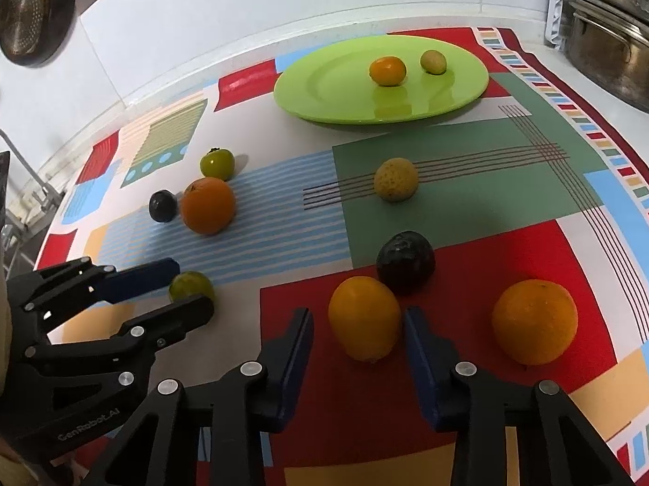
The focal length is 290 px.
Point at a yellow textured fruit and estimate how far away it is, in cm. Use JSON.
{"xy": [396, 180], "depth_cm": 16.3}
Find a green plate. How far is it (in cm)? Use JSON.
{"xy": [328, 87], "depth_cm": 27.2}
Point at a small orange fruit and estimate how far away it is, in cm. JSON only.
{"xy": [208, 201], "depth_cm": 16.8}
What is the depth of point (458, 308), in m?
0.135
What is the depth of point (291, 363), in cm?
8.2
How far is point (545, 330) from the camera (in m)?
0.092
